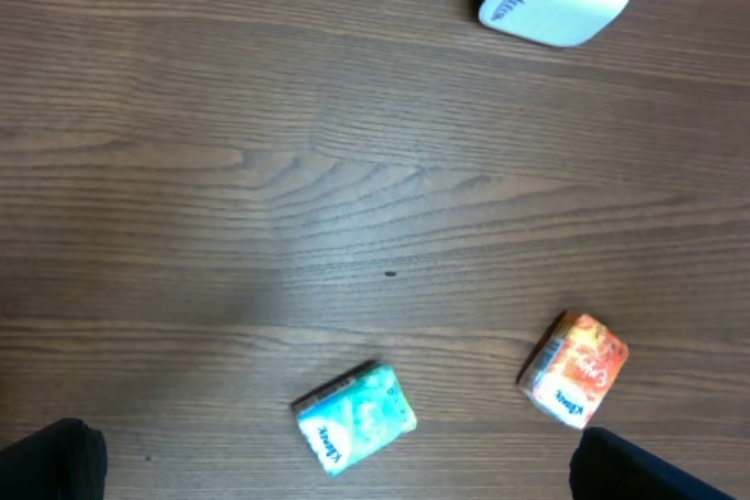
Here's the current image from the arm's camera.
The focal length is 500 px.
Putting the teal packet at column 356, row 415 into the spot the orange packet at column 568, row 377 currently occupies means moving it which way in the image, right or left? right
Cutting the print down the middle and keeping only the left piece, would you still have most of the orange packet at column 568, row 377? no
